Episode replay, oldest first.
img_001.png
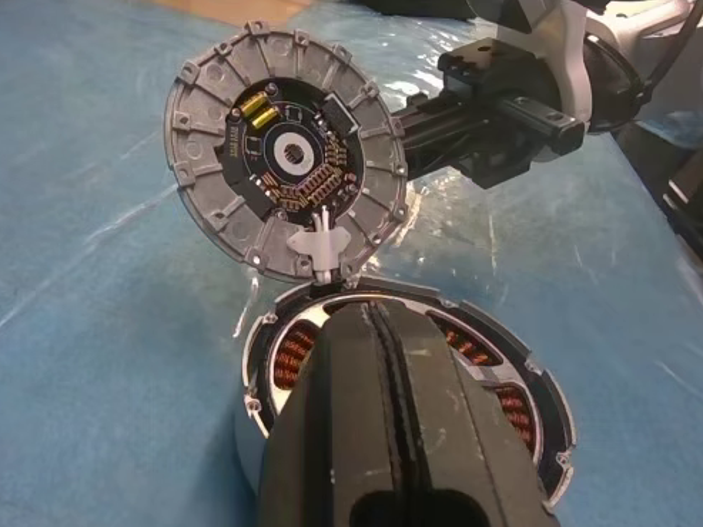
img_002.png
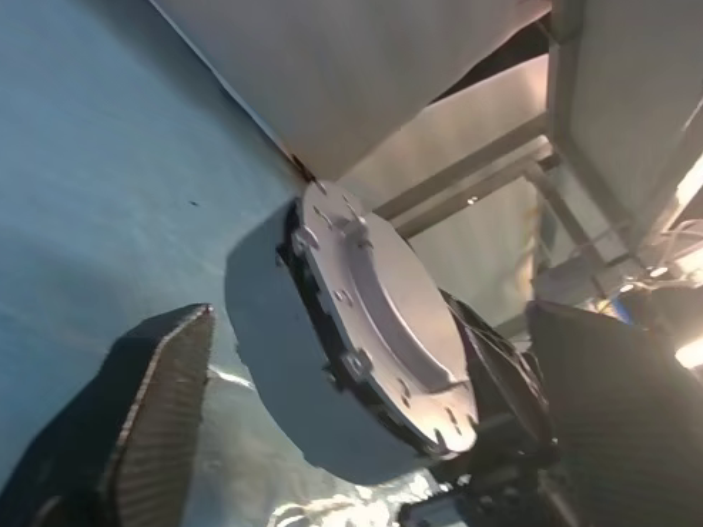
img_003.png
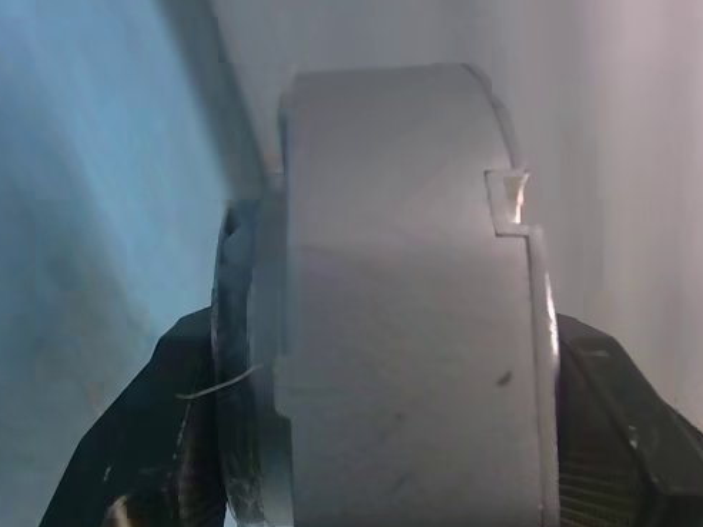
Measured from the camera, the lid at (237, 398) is 7.3 centimetres away.
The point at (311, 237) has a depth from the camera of 6.7 centimetres.
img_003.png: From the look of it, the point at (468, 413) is 6.3 centimetres from the camera.
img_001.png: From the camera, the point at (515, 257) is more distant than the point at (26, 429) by 15.7 centimetres.
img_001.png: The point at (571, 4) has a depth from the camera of 22.7 centimetres.
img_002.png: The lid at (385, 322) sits 13.5 centimetres from the camera.
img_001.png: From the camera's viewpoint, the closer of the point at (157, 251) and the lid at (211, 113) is the lid at (211, 113).
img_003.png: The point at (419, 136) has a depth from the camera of 7.5 centimetres.
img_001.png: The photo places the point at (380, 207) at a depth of 20.3 centimetres.
